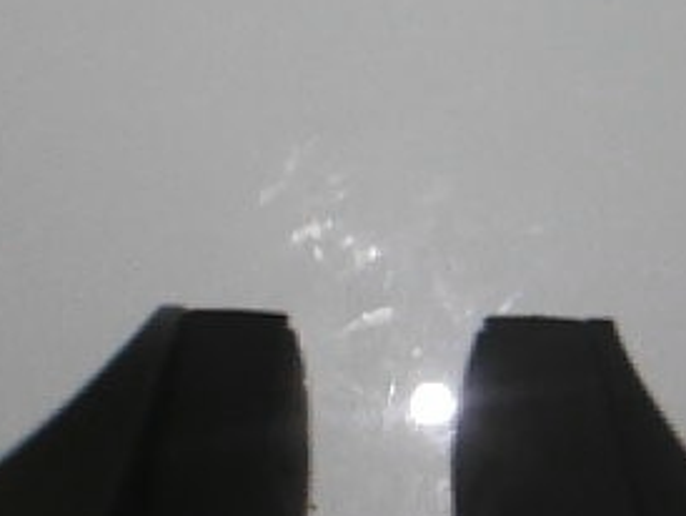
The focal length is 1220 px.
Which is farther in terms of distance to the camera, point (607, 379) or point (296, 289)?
point (296, 289)

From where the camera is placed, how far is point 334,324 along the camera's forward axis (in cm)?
44.2

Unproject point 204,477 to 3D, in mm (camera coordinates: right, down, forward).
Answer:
(-11, 17, 97)

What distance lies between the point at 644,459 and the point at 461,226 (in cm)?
36.2

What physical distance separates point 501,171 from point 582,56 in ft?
0.229

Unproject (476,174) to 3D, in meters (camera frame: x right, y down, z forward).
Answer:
(0.052, -0.032, 0.472)

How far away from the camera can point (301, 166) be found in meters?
0.488

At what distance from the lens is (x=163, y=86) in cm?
52.7

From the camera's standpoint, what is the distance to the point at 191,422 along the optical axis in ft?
0.342

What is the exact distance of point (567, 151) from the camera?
47.2 cm

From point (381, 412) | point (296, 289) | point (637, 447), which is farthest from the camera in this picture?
point (296, 289)

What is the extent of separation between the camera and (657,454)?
0.098 m

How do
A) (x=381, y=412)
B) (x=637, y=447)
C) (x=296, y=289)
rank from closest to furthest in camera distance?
(x=637, y=447)
(x=381, y=412)
(x=296, y=289)

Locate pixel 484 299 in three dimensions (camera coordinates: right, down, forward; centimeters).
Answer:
(5.0, 1.4, 43.7)

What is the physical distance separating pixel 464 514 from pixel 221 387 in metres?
0.024

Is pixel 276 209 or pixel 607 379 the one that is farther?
pixel 276 209

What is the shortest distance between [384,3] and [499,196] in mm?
124

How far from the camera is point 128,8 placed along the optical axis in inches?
22.19

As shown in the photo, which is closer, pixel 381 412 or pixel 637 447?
pixel 637 447

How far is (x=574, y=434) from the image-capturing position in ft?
0.328

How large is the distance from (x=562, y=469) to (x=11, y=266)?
1.348 ft

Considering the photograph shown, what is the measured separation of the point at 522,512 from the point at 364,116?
1.363ft

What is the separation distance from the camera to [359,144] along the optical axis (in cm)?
49.0
